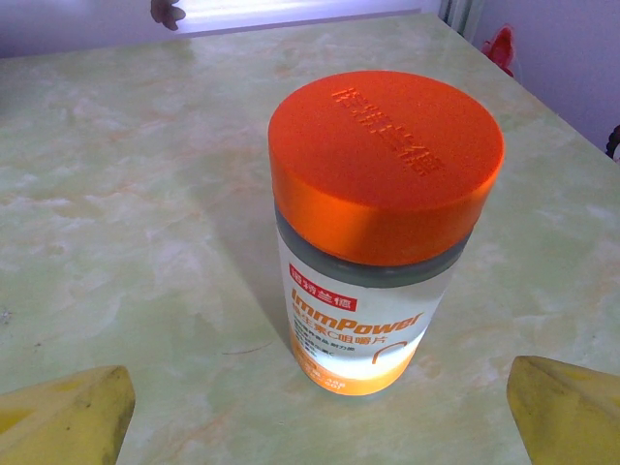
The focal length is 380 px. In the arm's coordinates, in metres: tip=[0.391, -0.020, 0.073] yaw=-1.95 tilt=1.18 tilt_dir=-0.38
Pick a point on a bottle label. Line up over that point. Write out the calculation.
Bottle label: at (356, 334)
Going straight down, the gripper lands at: (320, 446)
Error right in the picture ≈ 0.011 m
Error up in the picture ≈ 0.014 m
Picture right, in the arm's axes = (cos(yaw), sin(yaw)) = (cos(-1.95), sin(-1.95)) = (-0.370, -0.929)
Picture up, in the arm's axes = (-sin(yaw), cos(yaw)) = (0.929, -0.370)
Move = error right × picture right + error up × picture up = 0.011 × (-0.370, -0.929) + 0.014 × (0.929, -0.370) = (0.009, -0.015) m
Target = tip + move = (0.391, -0.020) + (0.009, -0.015) = (0.400, -0.035) m
Length of the move = √(0.009² + (-0.015)²) = 0.017 m
Lined up to begin with (within 0.02 m)? 0.017 < 0.02, so yes
